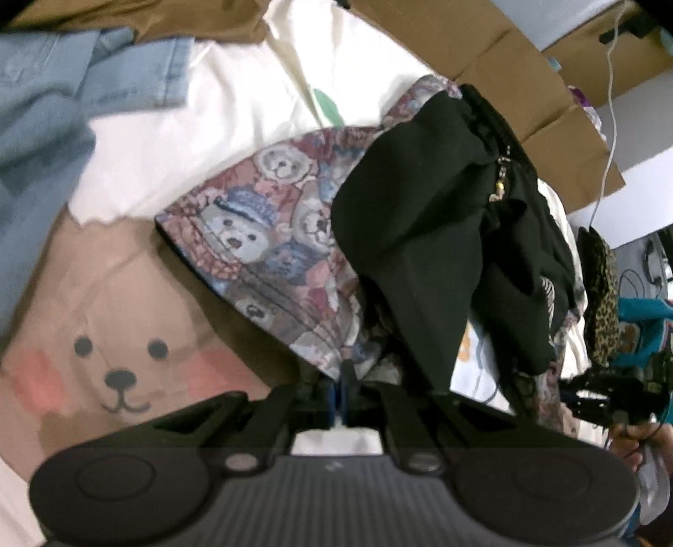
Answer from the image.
### what depth is pixel (372, 99) at
Report lengths in inches. Tell me briefly.
Somewhere near 11.7 inches.

### What depth would a depth sensor at the camera report for pixel (265, 444)? Report lengths in inches. Answer in a sentence.
I'd say 2.6 inches.

### Can you tell how far pixel (149, 186) is from the camera? Report lengths in inches. Answer in a sentence.
It's roughly 6.1 inches from the lens.

### Looking at this photo, is pixel (170, 286) farther from the camera than pixel (577, 267)? Reply YES or NO.
NO.

### Where along the depth axis is pixel (188, 277), counting from the camera? Report lengths in inches. Tell me briefly.
Roughly 6.3 inches from the viewpoint.

### Pixel (235, 381) is how far from the camera? Report lengths in inches. Tell me briefly.
Roughly 6.2 inches from the viewpoint.

### Distance from pixel (265, 444) to pixel (170, 286)? Report lengths in inches. Tell me briefly.
Just about 4.7 inches.

